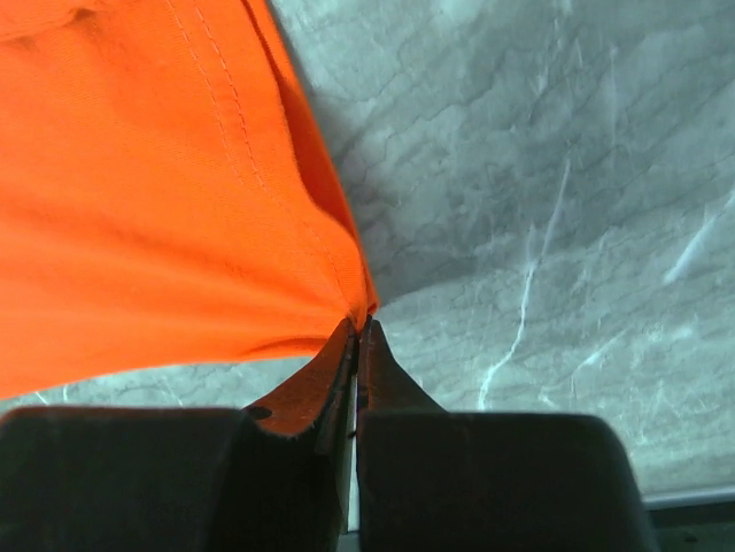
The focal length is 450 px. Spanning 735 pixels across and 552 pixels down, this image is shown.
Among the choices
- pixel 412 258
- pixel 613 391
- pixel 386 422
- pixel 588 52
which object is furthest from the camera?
pixel 613 391

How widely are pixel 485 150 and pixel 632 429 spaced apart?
149 millimetres

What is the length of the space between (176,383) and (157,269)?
0.077 meters

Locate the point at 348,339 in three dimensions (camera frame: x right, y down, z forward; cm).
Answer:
(-0.8, 1.8, 12.3)

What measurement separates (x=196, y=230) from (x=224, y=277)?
0.018 metres

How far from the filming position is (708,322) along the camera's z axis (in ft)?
0.507

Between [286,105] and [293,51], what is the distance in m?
0.013

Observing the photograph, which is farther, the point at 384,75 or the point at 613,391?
the point at 613,391

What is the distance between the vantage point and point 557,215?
134 mm

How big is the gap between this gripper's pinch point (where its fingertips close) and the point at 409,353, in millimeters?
36

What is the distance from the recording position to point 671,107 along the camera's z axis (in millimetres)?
113

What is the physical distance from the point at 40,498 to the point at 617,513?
0.039m

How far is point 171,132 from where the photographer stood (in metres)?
0.125

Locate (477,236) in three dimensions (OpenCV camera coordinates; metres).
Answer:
(0.031, -0.012, 0.142)

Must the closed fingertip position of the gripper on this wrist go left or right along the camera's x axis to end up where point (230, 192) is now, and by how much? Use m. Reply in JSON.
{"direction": "left", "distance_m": 0.039}

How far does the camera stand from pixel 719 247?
0.446ft

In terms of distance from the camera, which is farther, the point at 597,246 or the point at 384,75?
the point at 597,246

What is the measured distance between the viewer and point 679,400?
181 millimetres

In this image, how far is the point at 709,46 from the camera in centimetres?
10.4

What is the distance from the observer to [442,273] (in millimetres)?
152

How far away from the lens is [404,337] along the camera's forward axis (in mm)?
172

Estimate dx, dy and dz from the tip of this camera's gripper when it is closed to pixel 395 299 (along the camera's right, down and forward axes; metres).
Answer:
(0.012, -0.009, 0.012)

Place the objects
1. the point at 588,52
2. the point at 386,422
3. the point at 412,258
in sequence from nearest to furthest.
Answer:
the point at 386,422 → the point at 588,52 → the point at 412,258

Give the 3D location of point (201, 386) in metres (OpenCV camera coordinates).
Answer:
(-0.079, 0.051, 0.204)

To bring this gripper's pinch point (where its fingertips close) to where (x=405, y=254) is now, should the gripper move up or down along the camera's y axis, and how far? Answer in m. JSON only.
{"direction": "up", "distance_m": 0.025}

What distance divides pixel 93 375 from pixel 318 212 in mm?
133

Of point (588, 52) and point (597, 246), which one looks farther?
point (597, 246)
